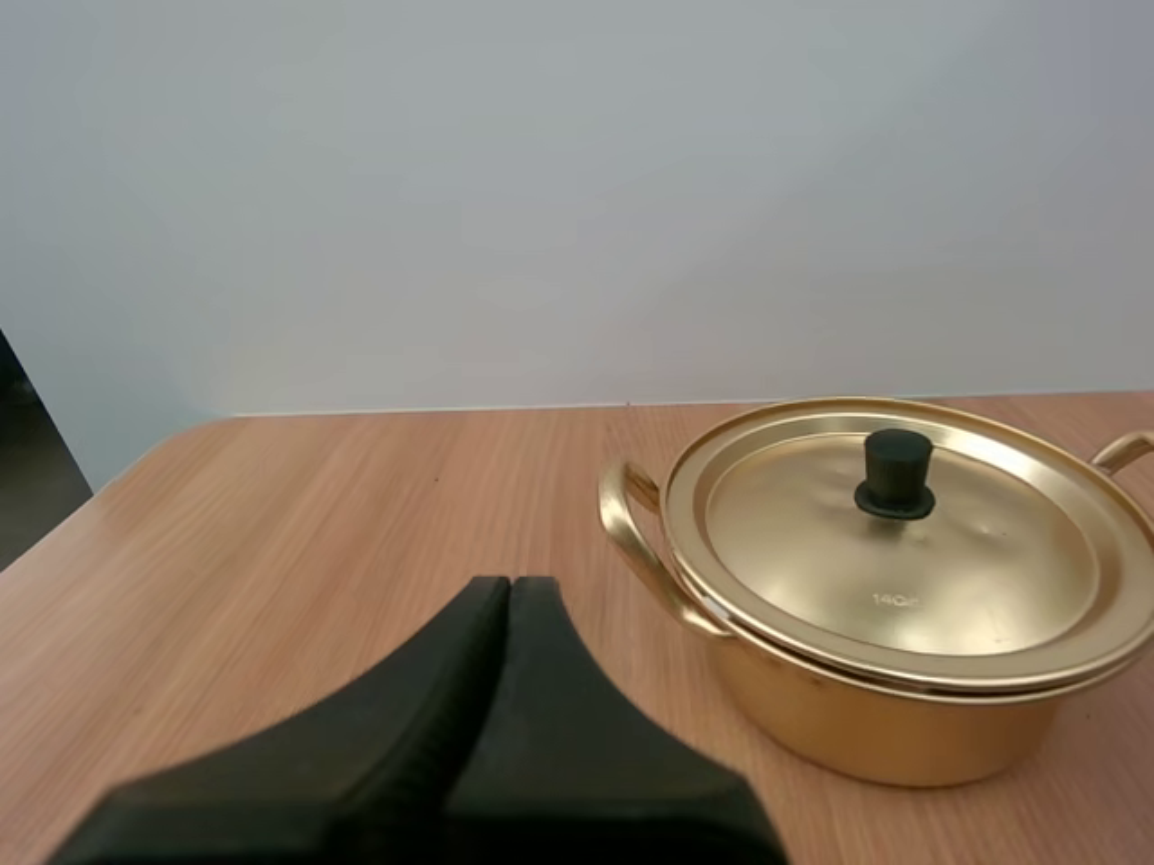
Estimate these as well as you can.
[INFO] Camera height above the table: 22.9 cm
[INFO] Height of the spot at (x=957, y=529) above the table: 7.4 cm
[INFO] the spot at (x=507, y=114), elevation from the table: 19.5 cm
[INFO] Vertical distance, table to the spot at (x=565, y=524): 0.0 cm
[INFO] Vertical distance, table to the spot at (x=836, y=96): 19.4 cm
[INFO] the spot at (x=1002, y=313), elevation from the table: 5.9 cm
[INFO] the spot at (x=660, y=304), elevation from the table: 7.4 cm
